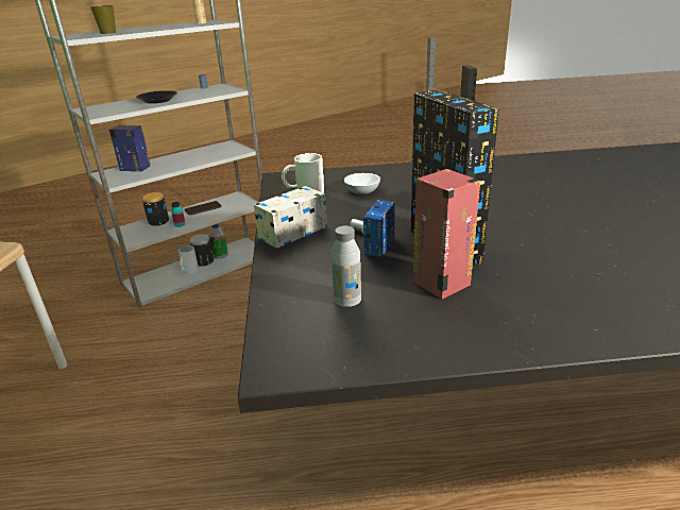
how far apart the bowl at pixel (x=362, y=181) and the box at pixel (x=444, y=231)
=> Approximately 54.8 cm.
does the bottle at pixel (x=345, y=268) sit closer to the lens than the bowl at pixel (x=362, y=181) does
(yes/no)
=> Yes
How far is pixel (x=57, y=267) beyond the box at pixel (x=444, y=231) as seen from the camera?
=> Pixel (x=57, y=267) is 152.5 cm farther back.
I need to know: is pixel (x=415, y=237) over 60 cm from the camera? (yes/no)
=> Yes
What depth does the camera see pixel (x=537, y=345) at?
=> Somewhere near 74.9 cm.
